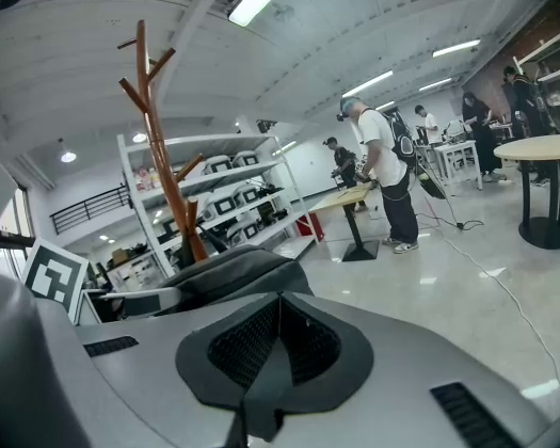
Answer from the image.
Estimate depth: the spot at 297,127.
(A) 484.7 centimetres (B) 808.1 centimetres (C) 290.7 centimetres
A
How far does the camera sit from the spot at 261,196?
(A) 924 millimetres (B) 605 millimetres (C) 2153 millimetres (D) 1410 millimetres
C
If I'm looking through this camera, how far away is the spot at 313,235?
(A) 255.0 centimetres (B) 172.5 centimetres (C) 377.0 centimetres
A
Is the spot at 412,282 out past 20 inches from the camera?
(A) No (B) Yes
B
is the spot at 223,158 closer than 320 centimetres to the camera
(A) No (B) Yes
B
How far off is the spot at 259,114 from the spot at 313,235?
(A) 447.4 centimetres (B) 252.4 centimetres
B
